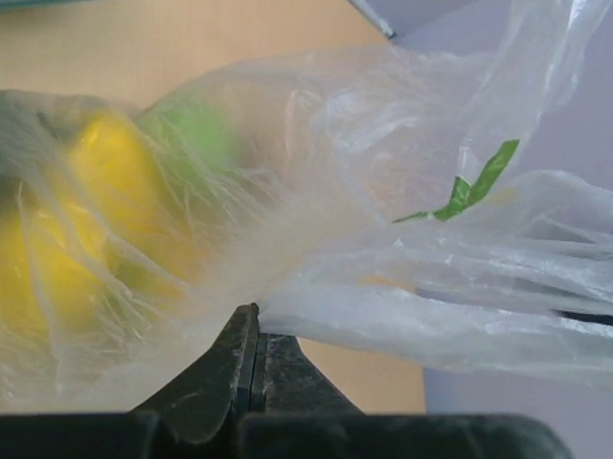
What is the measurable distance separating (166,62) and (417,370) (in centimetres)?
51.0

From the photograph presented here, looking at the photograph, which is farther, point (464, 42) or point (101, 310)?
point (464, 42)

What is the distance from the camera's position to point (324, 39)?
0.697m

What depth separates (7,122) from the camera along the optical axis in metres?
0.327

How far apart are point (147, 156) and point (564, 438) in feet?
1.913

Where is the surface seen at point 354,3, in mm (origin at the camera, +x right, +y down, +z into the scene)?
(69, -328, 792)

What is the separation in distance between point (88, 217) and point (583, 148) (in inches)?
24.43

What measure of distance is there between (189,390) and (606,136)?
737 mm

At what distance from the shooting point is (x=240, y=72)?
1.692 ft

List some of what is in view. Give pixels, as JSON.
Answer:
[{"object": "bag", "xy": [415, 282]}, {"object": "film", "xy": [301, 303]}]

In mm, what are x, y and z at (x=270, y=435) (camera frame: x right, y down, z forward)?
(-2, 13, 33)

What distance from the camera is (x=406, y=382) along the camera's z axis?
692mm

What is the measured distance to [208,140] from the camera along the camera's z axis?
45.8 cm

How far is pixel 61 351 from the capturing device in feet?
1.050

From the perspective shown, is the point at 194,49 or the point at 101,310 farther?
the point at 194,49

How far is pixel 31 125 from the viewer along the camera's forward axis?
0.340m

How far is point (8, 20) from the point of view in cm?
34.7

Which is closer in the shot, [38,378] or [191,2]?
[38,378]
